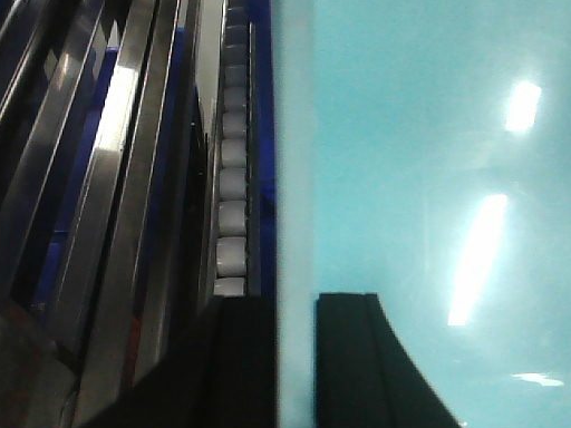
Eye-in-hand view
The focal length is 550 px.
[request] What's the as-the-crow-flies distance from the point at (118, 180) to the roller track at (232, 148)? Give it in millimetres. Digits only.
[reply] 112
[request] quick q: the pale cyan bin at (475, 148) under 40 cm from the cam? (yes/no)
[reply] Yes
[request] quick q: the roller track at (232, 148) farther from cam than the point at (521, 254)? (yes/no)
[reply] Yes
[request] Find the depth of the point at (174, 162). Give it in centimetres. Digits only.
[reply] 48
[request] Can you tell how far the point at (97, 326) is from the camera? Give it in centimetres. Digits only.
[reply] 40
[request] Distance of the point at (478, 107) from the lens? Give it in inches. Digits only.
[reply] 8
